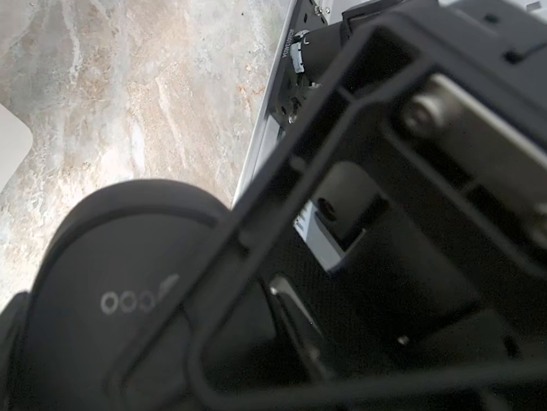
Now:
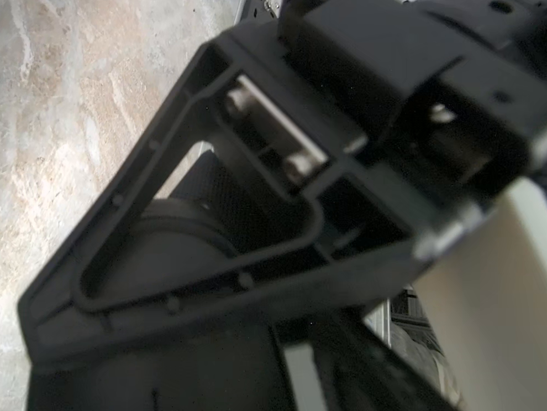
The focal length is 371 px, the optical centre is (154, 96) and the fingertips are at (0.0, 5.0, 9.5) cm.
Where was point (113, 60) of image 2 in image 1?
[160, 64]
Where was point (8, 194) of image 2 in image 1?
[54, 199]
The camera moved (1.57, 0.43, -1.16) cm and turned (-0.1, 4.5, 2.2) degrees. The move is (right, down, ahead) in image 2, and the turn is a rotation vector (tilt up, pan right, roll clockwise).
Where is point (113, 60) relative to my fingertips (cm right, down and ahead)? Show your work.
In image 1: (160, 64)
Lens distortion: small
With the camera's turn undone = (160, 64) rotated by (0.1, -4.5, -2.2) degrees = (130, 64)
Disparity in x = 130 − 113 = 17 px
Pixels from centre = 130 − 154 = -24 px
Depth = (focal length × move right − pixels from centre × move ahead) ÷ disparity = (371 × 1.57 − (-24) × (-1.16)) ÷ 17 = (582.47 − 27.84) ÷ 17 = 554.63 ÷ 17 = 32.6 cm
Right of the camera ≈ -3.6 cm
Down from the camera ≈ -3.0 cm
From the fingertips = (right, down, depth) − fingertips = (-3.6, -3.0, 32.6) − (0.0, 5.0, 9.5) = (-3.6, -8.0, 23.1) cm
Between the fingers? no
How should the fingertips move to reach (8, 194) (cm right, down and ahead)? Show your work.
In image 1: (54, 199)
Lens distortion: small
With the camera's turn undone = (54, 199) rotated by (0.1, -4.5, -2.2) degrees = (26, 205)
Disparity in x = 26 − 8 = 18 px
Pixels from centre = 26 − 154 = -128 px
Depth = (focal length × move right − pixels from centre × move ahead) ÷ disparity = (371 × 1.57 − (-128) × (-1.16)) ÷ 18 = (582.47 − 148.48) ÷ 18 = 433.99 ÷ 18 = 24.1 cm
Right of the camera ≈ -9.4 cm
Down from the camera ≈ 5.9 cm
From the fingertips = (right, down, depth) − fingertips = (-9.4, 5.9, 24.1) − (0.0, 5.0, 9.5) = (-9.4, 0.9, 14.6) cm
Between the fingers? no
